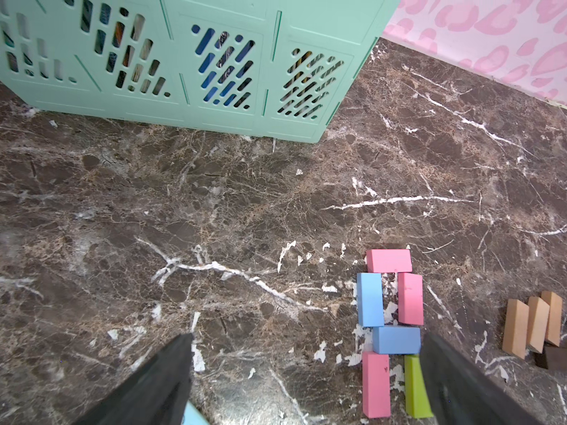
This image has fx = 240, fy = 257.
| camera-to-red block at <375, 362> distance | 28.2 cm. |
| tool-frame planar fingertip move to the red block at <375, 362> | Right by 8.1 cm, down by 18.8 cm. |
| lateral and vertical end effector move to the yellow-green block at <418, 408> | Right by 13.2 cm, down by 23.4 cm. |
| the yellow-green block at <418, 408> ahead of fingertips along the approach axis | 9.1 cm. |
